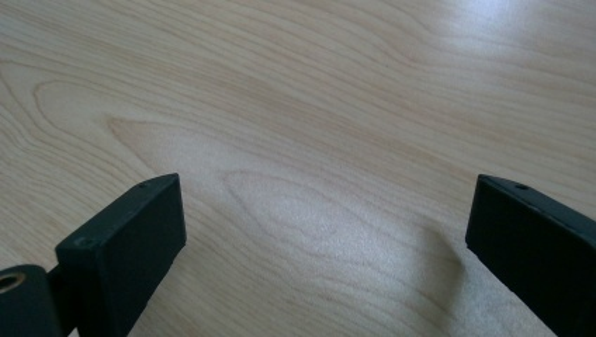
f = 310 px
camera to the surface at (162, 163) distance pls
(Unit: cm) About 11.7 cm.
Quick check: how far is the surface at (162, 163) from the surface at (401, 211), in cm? About 9.1 cm.
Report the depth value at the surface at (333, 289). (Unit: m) About 0.096 m.
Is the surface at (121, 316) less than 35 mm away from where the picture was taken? No.
